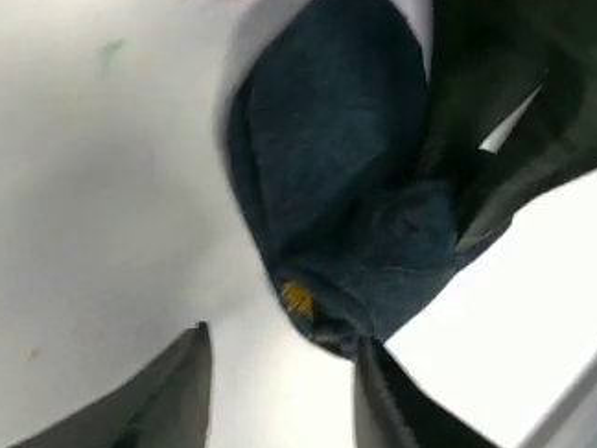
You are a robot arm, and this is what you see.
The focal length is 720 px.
### Need the farther of the surface at (x=430, y=100) and the surface at (x=533, y=391) from the camera.
The surface at (x=533, y=391) lies farther out.

### camera to the surface at (x=266, y=354) distance pls
Use centimetres.
The surface at (x=266, y=354) sits about 22.3 centimeters away.

### Tell me if the surface at (x=575, y=85) is nearer to the camera than 7 centimeters. Return a boolean.
false

### how far away is the surface at (x=478, y=314) from the surface at (x=492, y=299)
Use centimetres.
About 1.1 centimeters.

### How far off is the surface at (x=229, y=235) from whoever took this picture (centimetres)?
Approximately 21.3 centimeters.

